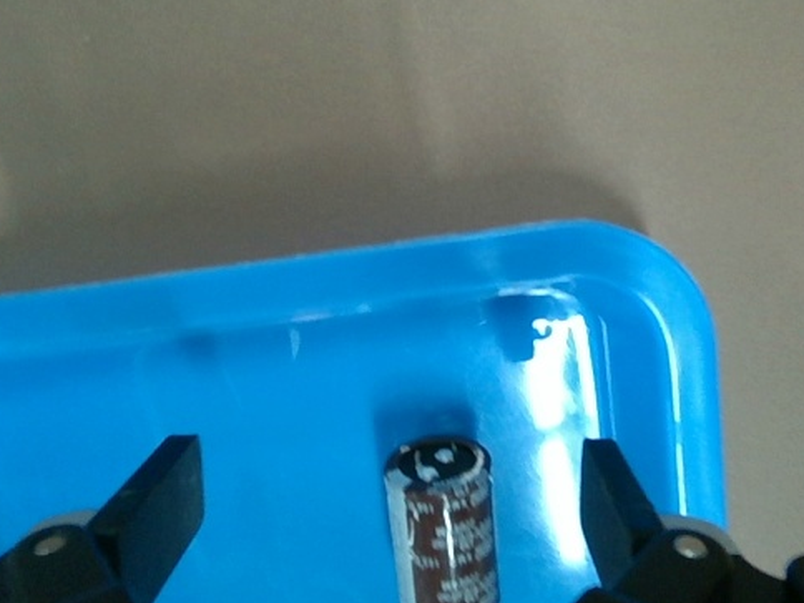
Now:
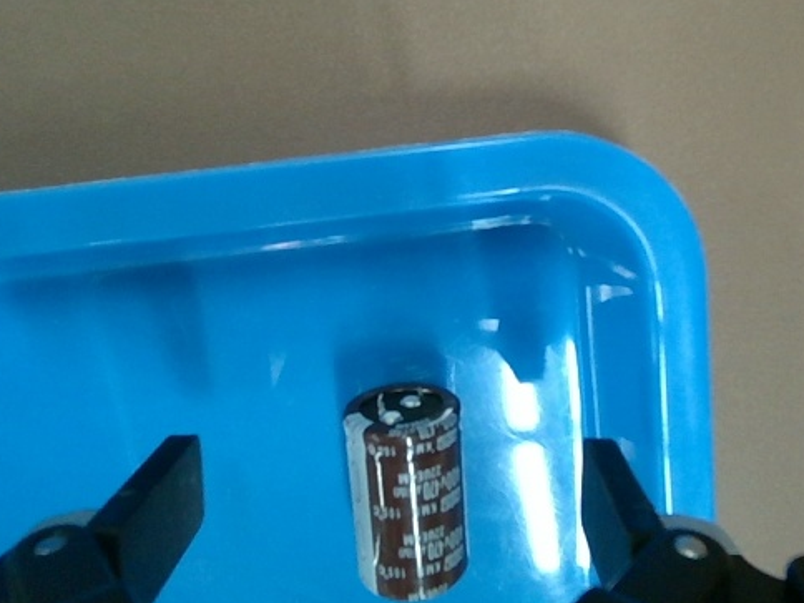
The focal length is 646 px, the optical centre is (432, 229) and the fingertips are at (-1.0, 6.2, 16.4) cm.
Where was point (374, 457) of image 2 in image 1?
[414, 513]
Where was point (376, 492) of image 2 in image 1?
[416, 544]
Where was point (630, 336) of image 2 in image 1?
[647, 394]
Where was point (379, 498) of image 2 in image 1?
[420, 550]
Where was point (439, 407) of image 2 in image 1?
[471, 462]
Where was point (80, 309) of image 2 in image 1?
[129, 378]
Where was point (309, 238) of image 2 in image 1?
[344, 314]
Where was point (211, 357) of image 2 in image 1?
[252, 413]
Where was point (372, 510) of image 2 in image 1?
[413, 560]
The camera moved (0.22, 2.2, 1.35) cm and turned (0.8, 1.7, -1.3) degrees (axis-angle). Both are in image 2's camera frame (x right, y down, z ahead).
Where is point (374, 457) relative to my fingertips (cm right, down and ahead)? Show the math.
In image 1: (414, 513)
Lens distortion: small
With the camera's turn undone = (414, 513) rotated by (-0.8, -1.7, 1.3) degrees = (388, 524)
Shift in y = 524 - 457 = 67 px
Pixels from centre = 524 - 229 = 295 px
Depth = (focal length × move down - pixels from centre × move ahead) / shift = (646 × 2.2 - 295 × 1.35) / 67 = (1421.2 - 398.25) / 67 = 1022.95 / 67 = 15.3 cm
Right of the camera = (x - centre x) × depth / focal length = (374 - 432) × 15.3 / 646 = -1.4 cm
Down from the camera = (y - centre y) × depth / focal length = (457 - 229) × 15.3 / 646 = 5.4 cm
From the fingertips = (right, down, depth) - fingertips = (-1.4, 5.4, 15.3) - (-1.0, 6.2, 16.4) = (-0.4, -0.8, -1.1) cm
Is that point where the fingertips would close? yes
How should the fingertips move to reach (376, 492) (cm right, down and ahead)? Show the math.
In image 1: (416, 544)
Lens distortion: small
With the camera's turn undone = (416, 544) rotated by (-0.8, -1.7, 1.3) degrees = (389, 555)
Shift in y = 555 - 492 = 63 px
Pixels from centre = 555 - 229 = 326 px
Depth = (focal length × move down - pixels from centre × move ahead) / shift = (646 × 2.2 - 326 × 1.35) / 63 = (1421.2 - 440.1) / 63 = 981.1 / 63 = 15.6 cm
Right of the camera = (x - centre x) × depth / focal length = (376 - 432) × 15.6 / 646 = -1.4 cm
Down from the camera = (y - centre y) × depth / focal length = (492 - 229) × 15.6 / 646 = 6.4 cm
From the fingertips = (right, down, depth) - fingertips = (-1.4, 6.4, 15.6) - (-1.0, 6.2, 16.4) = (-0.4, 0.2, -0.8) cm
Is that point where the fingertips would close? yes
